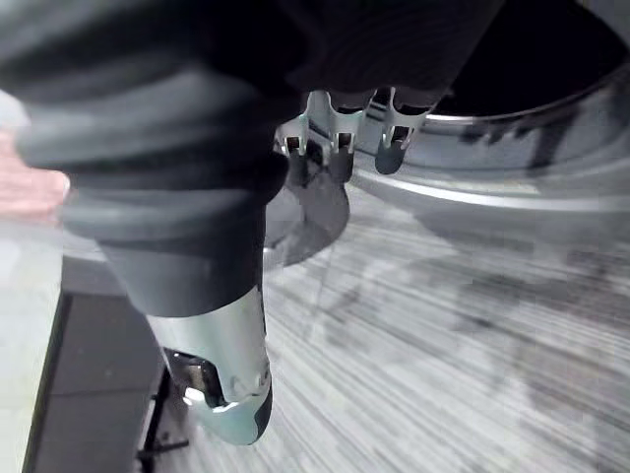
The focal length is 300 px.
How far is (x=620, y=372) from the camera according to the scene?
1.364 ft

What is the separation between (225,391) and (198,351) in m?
0.015

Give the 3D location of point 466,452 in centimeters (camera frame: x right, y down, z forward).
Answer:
(29.8, 38.4, 55.3)

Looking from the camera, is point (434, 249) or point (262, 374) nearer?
point (262, 374)

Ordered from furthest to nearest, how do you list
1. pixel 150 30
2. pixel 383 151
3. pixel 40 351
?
pixel 40 351
pixel 383 151
pixel 150 30

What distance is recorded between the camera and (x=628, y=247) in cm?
43.2

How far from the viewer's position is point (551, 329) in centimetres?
48.6

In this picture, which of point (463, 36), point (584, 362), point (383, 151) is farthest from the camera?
point (584, 362)

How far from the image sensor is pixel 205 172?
0.050 metres

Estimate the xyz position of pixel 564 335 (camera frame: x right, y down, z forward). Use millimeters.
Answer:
(413, 141, 473)

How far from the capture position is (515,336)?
52.4cm

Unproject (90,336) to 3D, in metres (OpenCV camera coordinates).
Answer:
(-0.771, 0.316, 1.053)

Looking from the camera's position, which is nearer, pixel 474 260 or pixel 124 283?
pixel 124 283

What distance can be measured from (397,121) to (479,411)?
619 millimetres

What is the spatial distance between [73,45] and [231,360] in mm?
64

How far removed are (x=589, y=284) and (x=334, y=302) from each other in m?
0.555

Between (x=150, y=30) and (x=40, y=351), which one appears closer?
(x=150, y=30)

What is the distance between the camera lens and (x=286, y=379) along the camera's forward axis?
0.979 metres

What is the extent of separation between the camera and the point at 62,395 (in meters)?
1.042

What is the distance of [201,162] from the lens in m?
0.049

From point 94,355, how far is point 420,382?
1.111 meters

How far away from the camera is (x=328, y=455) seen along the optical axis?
2.614 feet

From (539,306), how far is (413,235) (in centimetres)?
28.0
